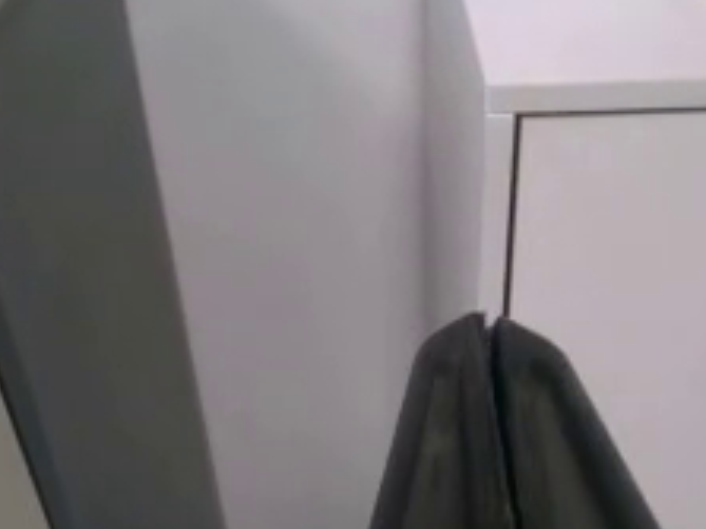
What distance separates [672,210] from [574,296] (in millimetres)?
45

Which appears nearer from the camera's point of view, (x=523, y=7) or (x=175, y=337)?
(x=523, y=7)

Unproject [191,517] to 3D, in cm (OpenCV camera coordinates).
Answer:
(-10.8, 17.0, 68.6)

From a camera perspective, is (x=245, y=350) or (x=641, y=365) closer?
(x=641, y=365)

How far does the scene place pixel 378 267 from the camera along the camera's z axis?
687 mm

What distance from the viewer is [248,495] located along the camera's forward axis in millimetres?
810

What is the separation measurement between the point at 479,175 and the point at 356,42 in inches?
10.74

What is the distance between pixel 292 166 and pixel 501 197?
31.4 cm

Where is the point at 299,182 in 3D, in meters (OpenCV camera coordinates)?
(-0.033, -0.049, 0.653)

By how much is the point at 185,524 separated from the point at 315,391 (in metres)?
0.135

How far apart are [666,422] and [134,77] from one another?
357 mm

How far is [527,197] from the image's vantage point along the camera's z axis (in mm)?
350

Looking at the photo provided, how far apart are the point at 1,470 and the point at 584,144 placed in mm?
258

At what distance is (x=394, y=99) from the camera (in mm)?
622

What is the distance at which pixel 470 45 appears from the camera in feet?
1.223

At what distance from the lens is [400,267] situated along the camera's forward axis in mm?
686

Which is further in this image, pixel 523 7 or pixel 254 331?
pixel 254 331

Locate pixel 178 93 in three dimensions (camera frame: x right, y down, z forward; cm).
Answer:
(-10.1, -9.7, 62.6)

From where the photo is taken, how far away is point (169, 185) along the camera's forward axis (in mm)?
658

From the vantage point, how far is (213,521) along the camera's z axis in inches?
30.19

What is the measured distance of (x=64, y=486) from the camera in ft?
1.403
